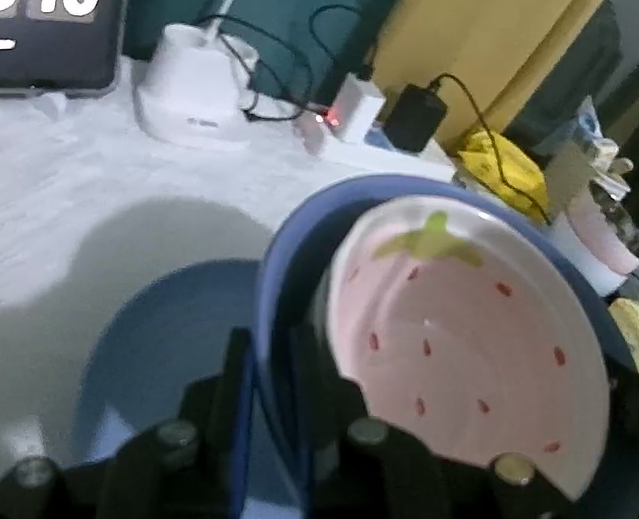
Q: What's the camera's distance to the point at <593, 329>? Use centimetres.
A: 17.9 centimetres
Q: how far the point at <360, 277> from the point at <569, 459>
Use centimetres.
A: 10.2 centimetres
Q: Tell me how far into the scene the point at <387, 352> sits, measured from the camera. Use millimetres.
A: 186 millimetres
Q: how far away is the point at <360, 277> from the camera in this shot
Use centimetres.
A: 16.7 centimetres
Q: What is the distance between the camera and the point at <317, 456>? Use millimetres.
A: 76 millimetres
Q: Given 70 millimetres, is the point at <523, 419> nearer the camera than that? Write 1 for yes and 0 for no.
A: 0
